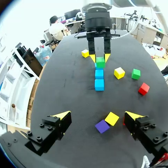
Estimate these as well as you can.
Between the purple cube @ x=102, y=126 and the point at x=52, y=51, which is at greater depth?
The point at x=52, y=51.
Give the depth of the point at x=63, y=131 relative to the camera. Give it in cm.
8.3 centimeters.
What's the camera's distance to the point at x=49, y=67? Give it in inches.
16.2 inches.
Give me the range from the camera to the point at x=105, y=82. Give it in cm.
27.3 centimeters.
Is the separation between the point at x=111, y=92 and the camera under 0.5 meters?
Yes.
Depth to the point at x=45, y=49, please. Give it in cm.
163.1 centimeters.
